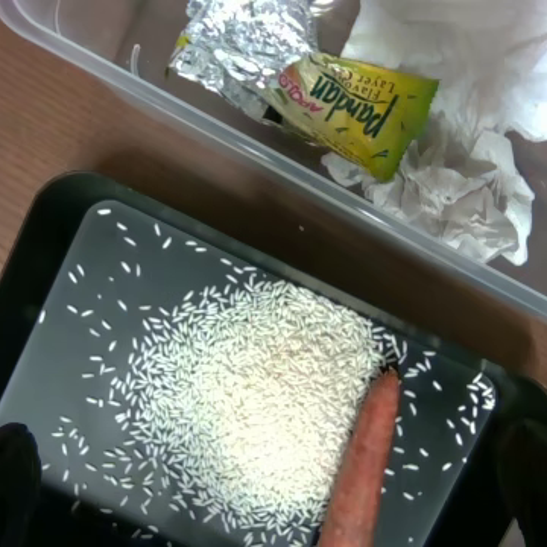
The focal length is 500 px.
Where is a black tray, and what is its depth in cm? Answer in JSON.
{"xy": [70, 240], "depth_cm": 26.0}
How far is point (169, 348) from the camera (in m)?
0.26
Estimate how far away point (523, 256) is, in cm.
26.1
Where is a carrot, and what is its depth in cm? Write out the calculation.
Pixel: (354, 503)
Endpoints: (344, 456), (385, 464)
Size in the image = sqrt((385 - 344)^2 + (464 - 456)^2) = 42 px
True size ≈ 2.2 cm
Distance from the camera = focal length * true size / size in the image = 500 * 2.2 / 42 = 26.2 cm
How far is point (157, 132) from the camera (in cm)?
26.3
